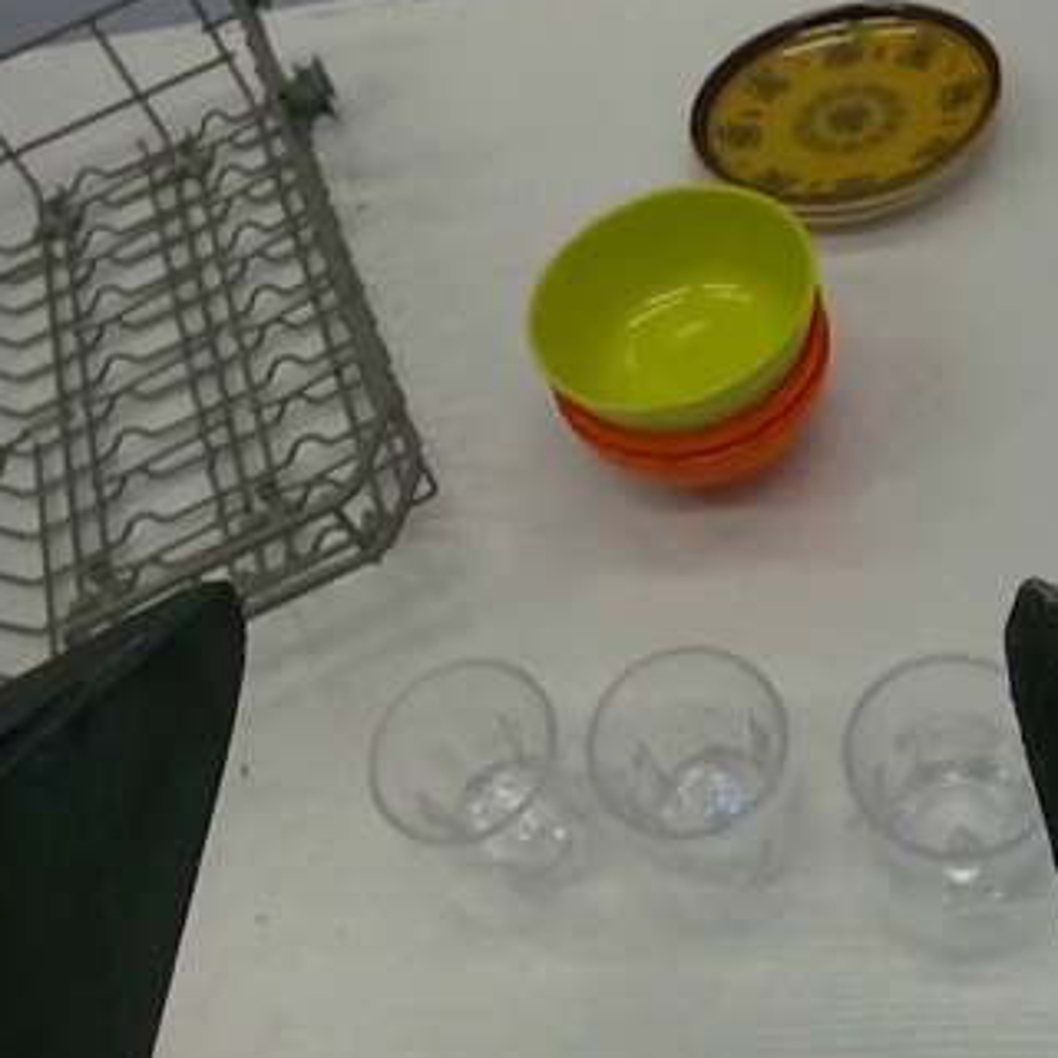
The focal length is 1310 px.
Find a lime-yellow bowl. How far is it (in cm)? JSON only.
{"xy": [669, 322], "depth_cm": 53.3}
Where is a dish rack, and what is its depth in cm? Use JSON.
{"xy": [8, 358], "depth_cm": 70.0}
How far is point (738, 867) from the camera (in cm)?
44.1
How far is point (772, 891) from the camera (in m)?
0.434
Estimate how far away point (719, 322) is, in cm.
52.8
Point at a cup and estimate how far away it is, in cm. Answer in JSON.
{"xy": [471, 745], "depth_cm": 48.9}
